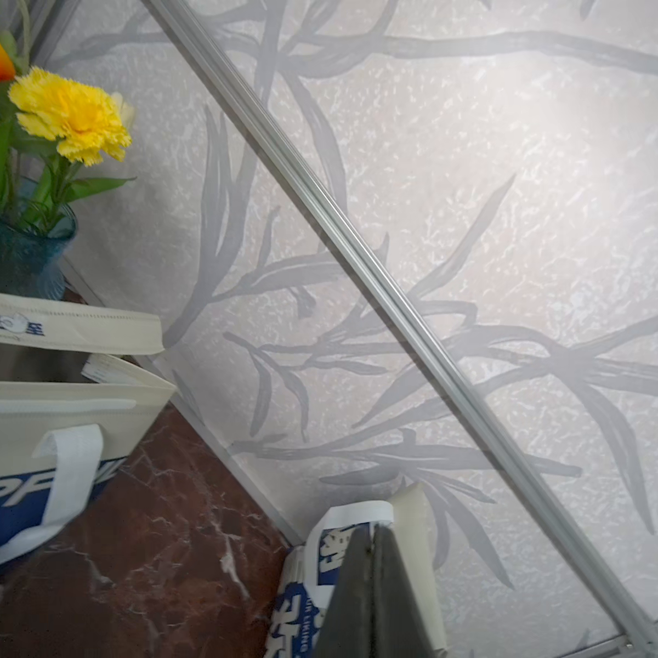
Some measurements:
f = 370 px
- How far away from the viewer does the white strap near (76,444) sit?
- 9.7 inches
- Estimate how far the white strap near (76,444) sits to the left or right of the gripper tips.
- 7.7 inches to the left
